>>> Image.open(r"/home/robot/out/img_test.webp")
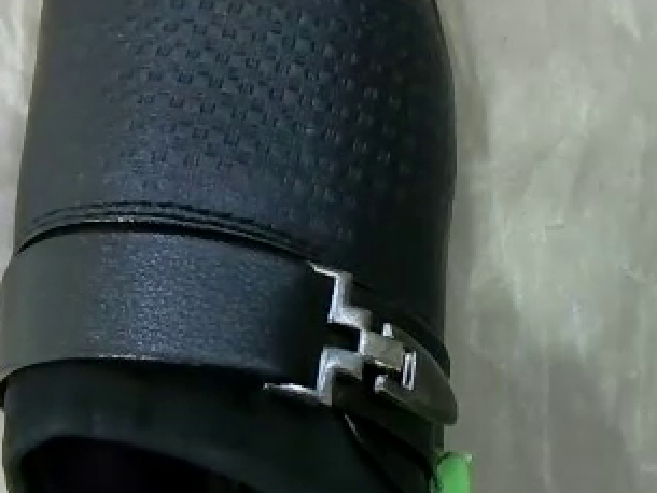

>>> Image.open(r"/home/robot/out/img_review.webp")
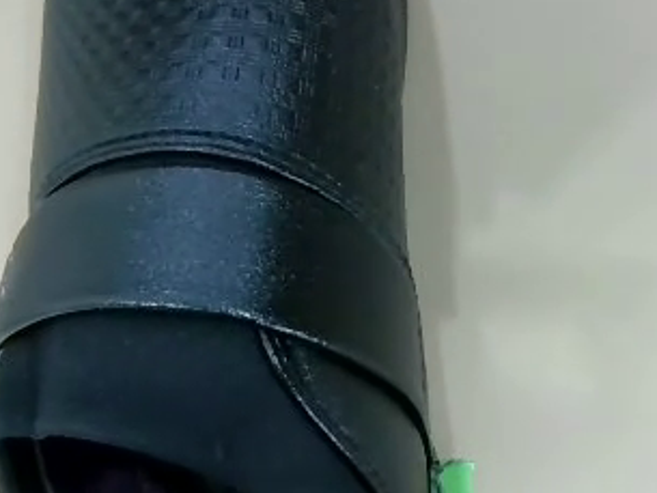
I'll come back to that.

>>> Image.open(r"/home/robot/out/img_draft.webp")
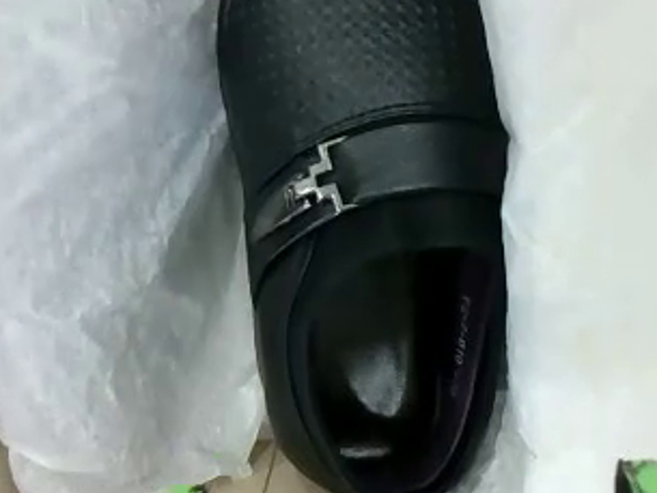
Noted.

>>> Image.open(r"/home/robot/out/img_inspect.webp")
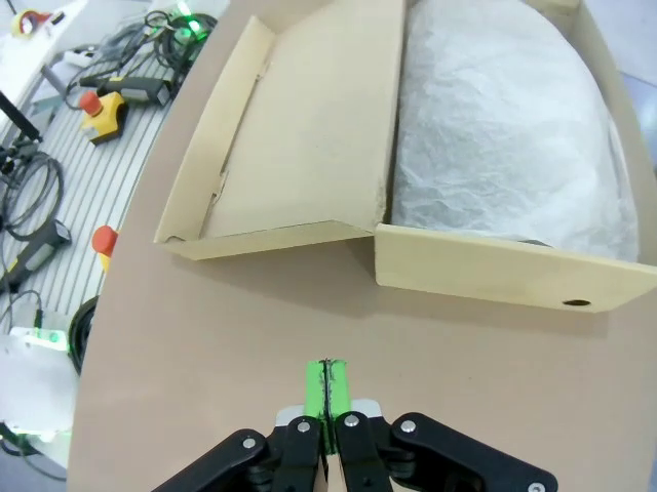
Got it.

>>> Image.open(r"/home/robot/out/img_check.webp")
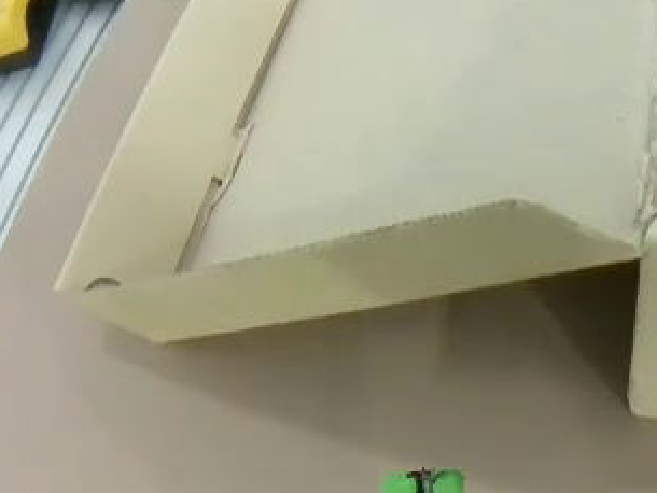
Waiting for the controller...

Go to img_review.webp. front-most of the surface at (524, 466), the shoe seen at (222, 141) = the shoe seen at (222, 141)
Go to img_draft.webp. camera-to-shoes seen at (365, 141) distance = 0.183 m
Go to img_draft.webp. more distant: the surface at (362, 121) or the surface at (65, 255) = the surface at (65, 255)
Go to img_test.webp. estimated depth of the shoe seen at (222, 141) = 0.099 m
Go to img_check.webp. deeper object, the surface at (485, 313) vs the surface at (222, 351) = the surface at (222, 351)
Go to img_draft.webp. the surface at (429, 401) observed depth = 0.210 m
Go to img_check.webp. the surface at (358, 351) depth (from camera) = 0.269 m
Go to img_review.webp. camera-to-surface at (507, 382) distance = 0.201 m
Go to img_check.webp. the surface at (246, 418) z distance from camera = 0.278 m
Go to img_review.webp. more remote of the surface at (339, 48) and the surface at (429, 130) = the surface at (429, 130)
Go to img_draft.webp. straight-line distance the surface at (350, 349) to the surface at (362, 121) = 0.063 m
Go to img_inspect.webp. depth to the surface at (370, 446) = 0.087 m
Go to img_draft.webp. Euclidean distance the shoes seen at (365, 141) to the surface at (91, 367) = 0.116 m
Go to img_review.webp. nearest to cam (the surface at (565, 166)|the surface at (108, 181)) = the surface at (108, 181)
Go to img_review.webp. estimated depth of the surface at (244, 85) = 0.108 m
